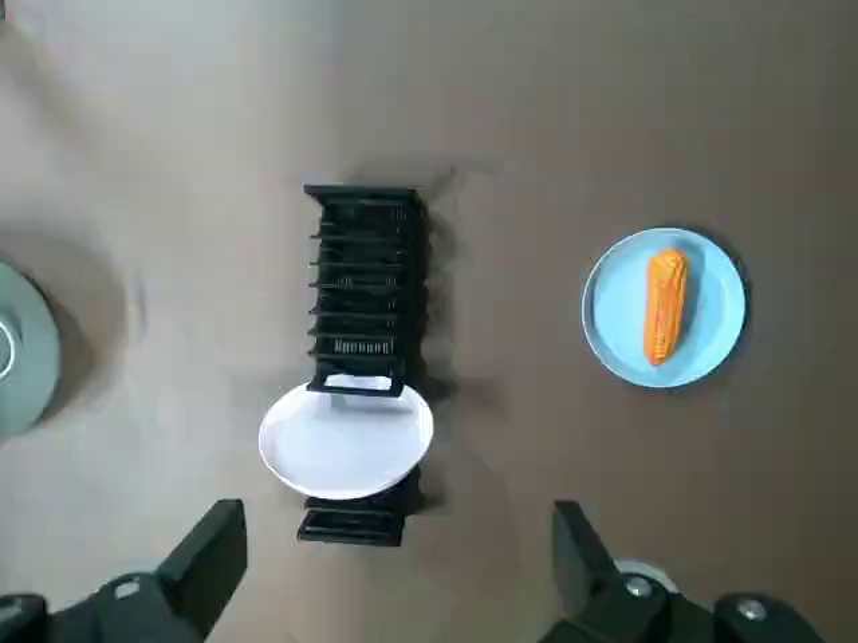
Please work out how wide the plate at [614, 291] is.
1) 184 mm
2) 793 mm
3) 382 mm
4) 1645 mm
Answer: 1) 184 mm
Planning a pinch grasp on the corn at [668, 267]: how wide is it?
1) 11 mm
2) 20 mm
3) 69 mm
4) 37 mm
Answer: 4) 37 mm
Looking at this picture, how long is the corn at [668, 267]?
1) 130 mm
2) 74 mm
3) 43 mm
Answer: 1) 130 mm
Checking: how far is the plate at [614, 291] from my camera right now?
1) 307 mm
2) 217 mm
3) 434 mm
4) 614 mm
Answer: 4) 614 mm
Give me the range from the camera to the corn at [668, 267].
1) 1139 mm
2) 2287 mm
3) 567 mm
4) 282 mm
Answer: 3) 567 mm
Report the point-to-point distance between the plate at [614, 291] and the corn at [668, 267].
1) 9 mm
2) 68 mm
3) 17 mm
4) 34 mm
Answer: 2) 68 mm
